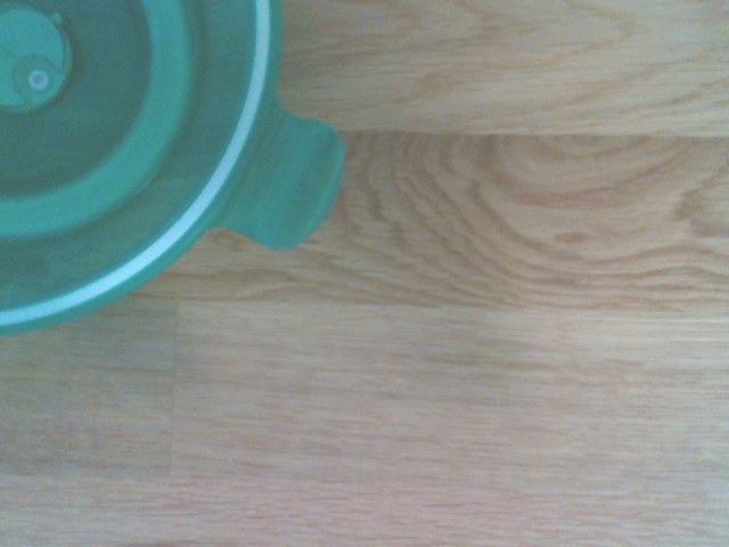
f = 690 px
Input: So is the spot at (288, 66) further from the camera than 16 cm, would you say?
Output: yes
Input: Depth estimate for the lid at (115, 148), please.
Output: approximately 19.3 cm
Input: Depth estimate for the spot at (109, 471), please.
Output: approximately 20.4 cm
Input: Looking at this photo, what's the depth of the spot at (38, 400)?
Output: approximately 20.6 cm
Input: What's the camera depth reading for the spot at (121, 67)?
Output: approximately 19.6 cm
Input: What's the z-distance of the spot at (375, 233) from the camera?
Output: approximately 20.4 cm
